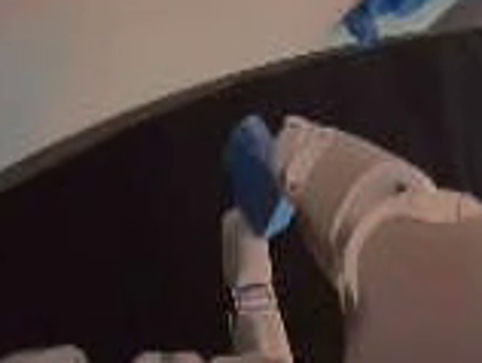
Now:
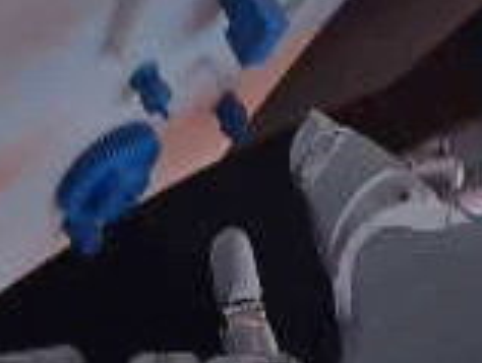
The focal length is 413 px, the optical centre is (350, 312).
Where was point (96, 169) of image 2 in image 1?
out of view
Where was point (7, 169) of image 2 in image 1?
out of view
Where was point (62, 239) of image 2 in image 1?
[326, 36]
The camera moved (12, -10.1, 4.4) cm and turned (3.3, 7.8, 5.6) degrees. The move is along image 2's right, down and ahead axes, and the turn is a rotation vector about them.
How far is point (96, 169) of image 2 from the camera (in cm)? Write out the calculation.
Match in image 1: out of view, so can't triangulate
Estimated depth ≈ 17.5 cm
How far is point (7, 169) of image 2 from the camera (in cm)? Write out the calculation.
Match in image 1: out of view, so can't triangulate
Estimated depth ≈ 12.9 cm
